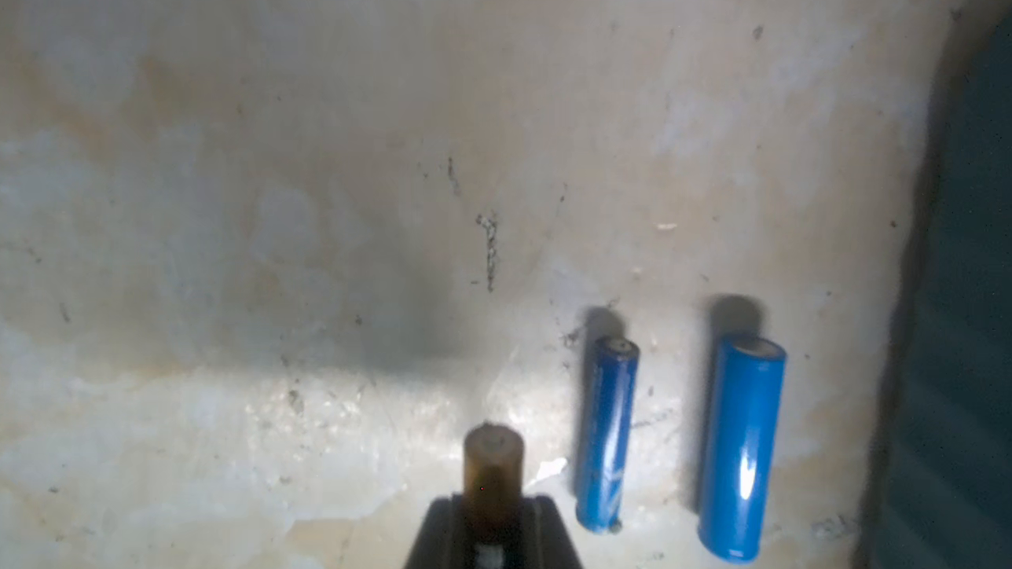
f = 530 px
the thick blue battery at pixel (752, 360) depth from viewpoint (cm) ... 11.4
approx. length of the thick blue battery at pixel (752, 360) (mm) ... 50
